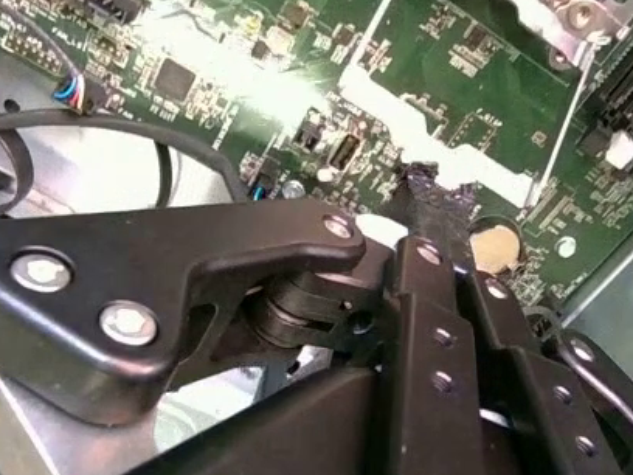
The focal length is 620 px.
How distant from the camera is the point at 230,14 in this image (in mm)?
195

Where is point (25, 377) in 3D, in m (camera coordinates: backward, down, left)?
(-0.070, 0.016, 0.032)

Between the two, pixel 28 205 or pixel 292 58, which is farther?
pixel 28 205

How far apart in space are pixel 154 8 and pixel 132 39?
1.3 cm

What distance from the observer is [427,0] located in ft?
0.609

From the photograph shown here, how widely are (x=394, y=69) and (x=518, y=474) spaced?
0.144m

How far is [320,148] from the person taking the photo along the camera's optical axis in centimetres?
21.2

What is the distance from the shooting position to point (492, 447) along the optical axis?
0.084m

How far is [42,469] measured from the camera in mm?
66

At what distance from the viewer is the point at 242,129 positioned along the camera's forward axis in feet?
0.697

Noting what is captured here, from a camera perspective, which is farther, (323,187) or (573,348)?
(323,187)

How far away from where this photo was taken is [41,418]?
69 millimetres

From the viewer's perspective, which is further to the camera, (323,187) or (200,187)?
(200,187)

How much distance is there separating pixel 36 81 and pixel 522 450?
0.677ft

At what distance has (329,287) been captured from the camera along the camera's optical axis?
113 mm

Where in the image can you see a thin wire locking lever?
(374, 20)

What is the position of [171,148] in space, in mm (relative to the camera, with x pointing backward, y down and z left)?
(-233, -33, 53)
